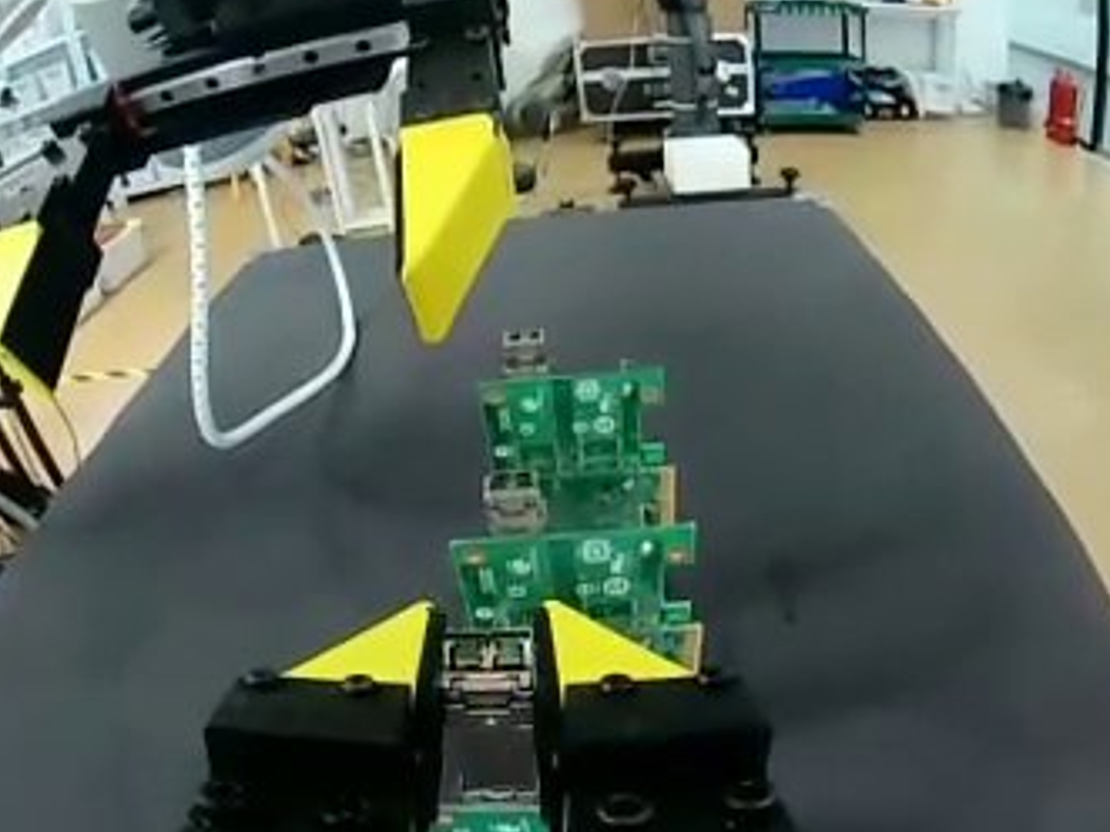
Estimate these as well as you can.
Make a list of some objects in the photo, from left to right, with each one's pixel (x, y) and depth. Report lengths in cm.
black trash can: [1014, 102], 345.0 cm
red fire extinguisher: [1064, 92], 311.9 cm

